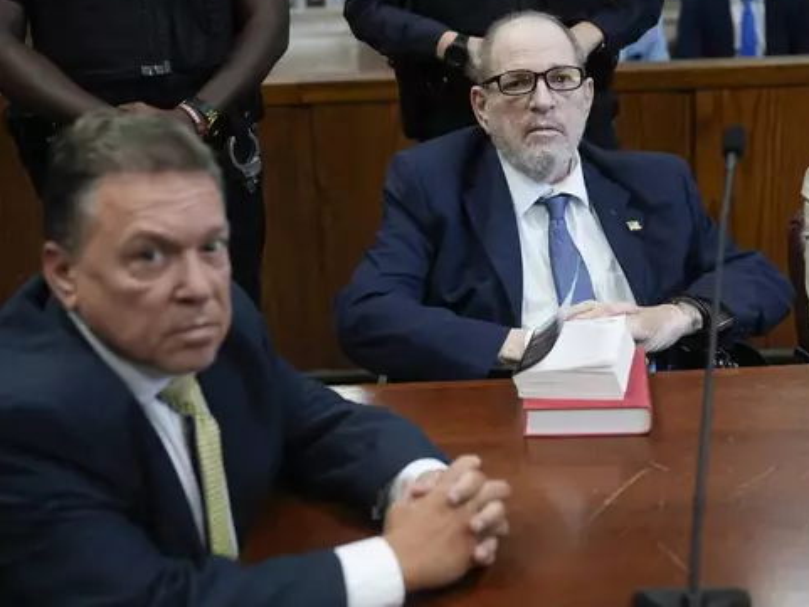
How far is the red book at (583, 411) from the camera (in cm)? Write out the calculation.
Opposite edges: (522, 400), (651, 400)
Real span: about 16.9 cm
Apparent span = 651 - 522 = 129 px
Focal length: about 1380 px
Depth = focal length * real span / apparent span = 1380 * 16.9 / 129 = 180.8 cm
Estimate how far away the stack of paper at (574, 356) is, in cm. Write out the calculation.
Opposite edges: (513, 376), (629, 376)
Real span: about 15.3 cm
Apparent span = 629 - 513 = 116 px
Depth = focal length * real span / apparent span = 1380 * 15.3 / 116 = 182.0 cm
